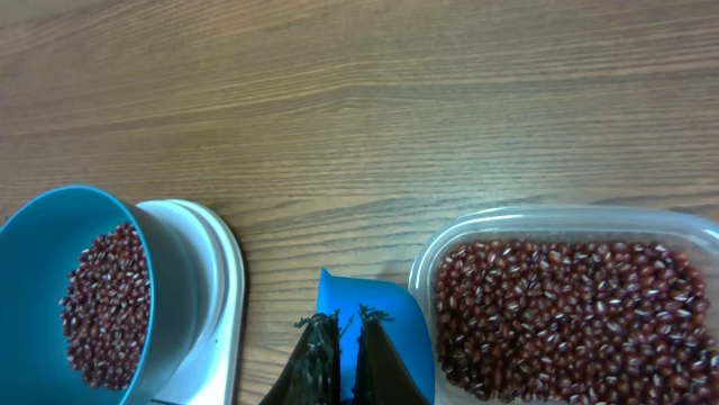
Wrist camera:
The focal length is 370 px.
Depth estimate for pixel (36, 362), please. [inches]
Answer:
10.7 inches
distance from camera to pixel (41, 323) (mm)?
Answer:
285 millimetres
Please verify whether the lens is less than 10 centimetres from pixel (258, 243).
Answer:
No
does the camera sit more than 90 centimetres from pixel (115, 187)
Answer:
No
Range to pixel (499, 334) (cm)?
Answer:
20.6 centimetres
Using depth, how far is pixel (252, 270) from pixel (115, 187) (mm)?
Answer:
190 millimetres
